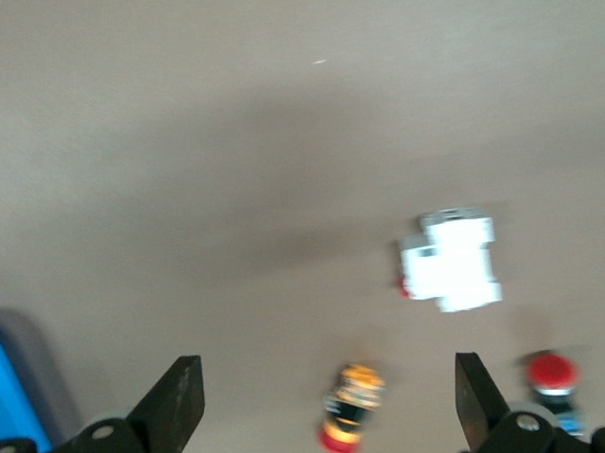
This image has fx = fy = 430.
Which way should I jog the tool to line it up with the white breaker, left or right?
Right, no doubt.
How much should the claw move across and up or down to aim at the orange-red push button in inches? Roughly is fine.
0 inches to the right and 6 inches down, roughly.
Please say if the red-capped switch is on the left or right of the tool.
right
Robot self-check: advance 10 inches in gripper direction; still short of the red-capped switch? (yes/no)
no
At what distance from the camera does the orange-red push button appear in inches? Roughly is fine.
That's 15 inches.
